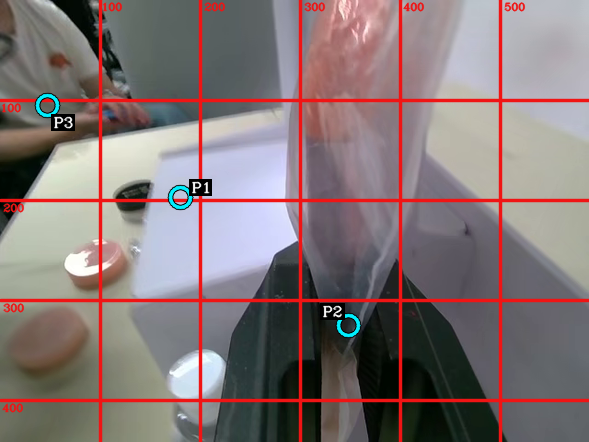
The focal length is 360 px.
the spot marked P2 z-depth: 6.5 cm
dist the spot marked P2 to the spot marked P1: 20.9 cm
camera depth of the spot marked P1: 25.1 cm
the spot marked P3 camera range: 92.9 cm
